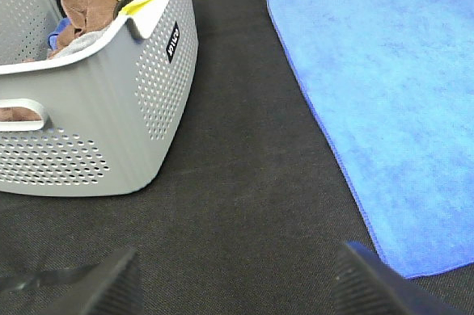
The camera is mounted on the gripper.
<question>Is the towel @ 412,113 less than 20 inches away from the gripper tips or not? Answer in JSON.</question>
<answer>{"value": true}</answer>
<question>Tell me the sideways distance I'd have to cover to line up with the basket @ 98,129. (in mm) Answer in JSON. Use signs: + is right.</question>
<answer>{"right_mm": -119}</answer>
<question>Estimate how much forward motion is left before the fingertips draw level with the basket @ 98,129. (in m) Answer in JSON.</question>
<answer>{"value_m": 0.253}</answer>
